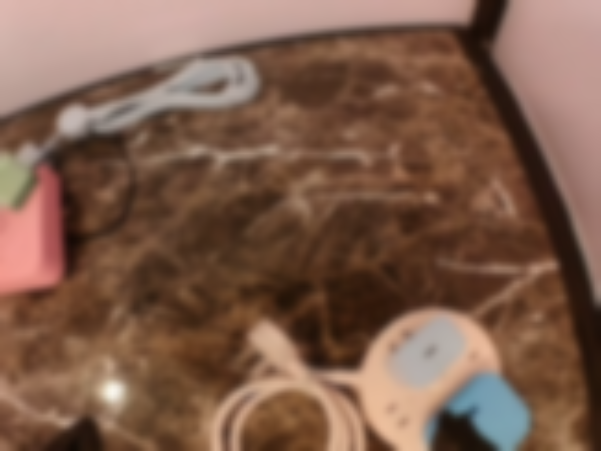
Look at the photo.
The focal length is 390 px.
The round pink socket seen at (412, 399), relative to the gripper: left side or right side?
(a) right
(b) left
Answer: (a)
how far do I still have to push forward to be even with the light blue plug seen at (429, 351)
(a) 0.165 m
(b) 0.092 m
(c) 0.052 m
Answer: (b)
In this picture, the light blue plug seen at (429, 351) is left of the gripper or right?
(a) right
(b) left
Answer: (a)
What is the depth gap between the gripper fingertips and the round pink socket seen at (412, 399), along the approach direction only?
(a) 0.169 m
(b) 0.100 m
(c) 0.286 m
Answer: (b)
